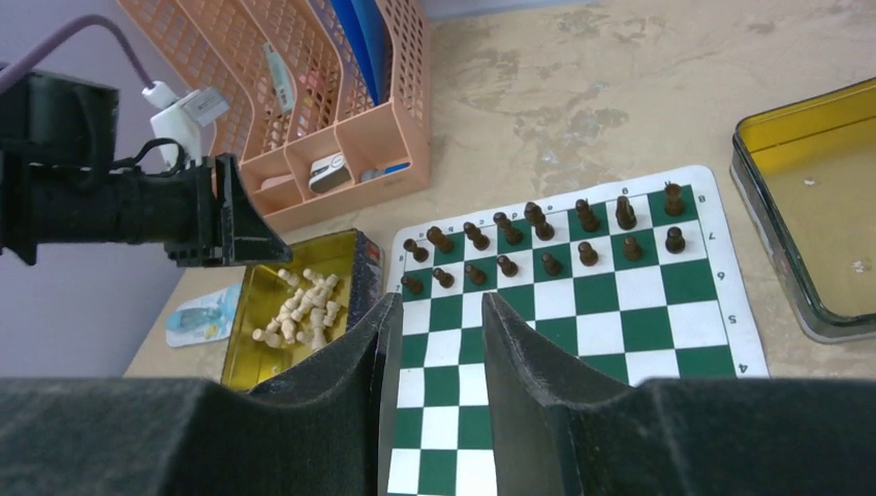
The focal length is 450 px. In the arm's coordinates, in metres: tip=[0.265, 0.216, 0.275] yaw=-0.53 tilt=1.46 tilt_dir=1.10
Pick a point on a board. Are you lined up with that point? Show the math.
Board: at (649, 315)
Going straight down, the gripper lands at: (598, 430)
Gap right in the image ≈ 0.055 m
Gap up in the image ≈ 0.084 m
Image right, in the arm's axes = (cos(yaw), sin(yaw)) = (cos(-0.53), sin(-0.53)) = (0.863, -0.506)
Image up, in the arm's axes = (-sin(yaw), cos(yaw)) = (0.506, 0.863)
Move = gap right * image right + gap up * image up = 0.055 * (0.863, -0.506) + 0.084 * (0.506, 0.863) = (0.090, 0.045) m
New position = tip + move = (0.265, 0.216) + (0.090, 0.045) = (0.355, 0.261) m
Length of the move = sqrt(0.090^2 + 0.045^2) = 0.101 m
Lined up (within 0.02 m)? 0.101 >= 0.02, so no
